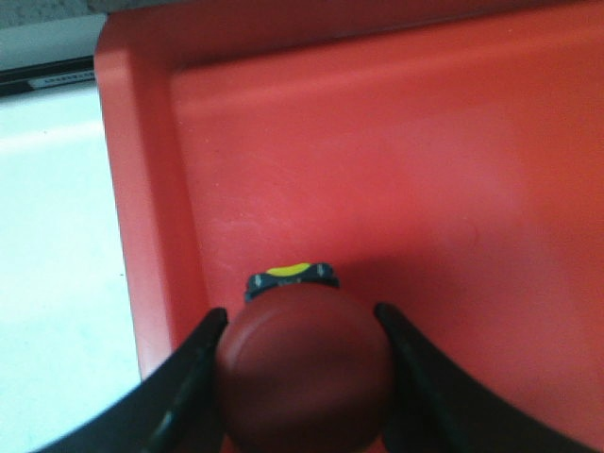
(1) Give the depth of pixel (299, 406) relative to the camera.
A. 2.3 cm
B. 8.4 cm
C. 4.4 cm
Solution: B
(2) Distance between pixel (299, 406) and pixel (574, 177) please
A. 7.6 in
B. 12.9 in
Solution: A
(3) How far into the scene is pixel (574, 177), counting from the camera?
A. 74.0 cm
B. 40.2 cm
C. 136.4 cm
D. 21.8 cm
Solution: D
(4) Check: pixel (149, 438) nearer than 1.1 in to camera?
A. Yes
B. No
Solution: B
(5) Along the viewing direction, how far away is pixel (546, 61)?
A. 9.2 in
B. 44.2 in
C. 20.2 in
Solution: A
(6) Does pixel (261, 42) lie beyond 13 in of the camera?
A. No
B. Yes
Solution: A
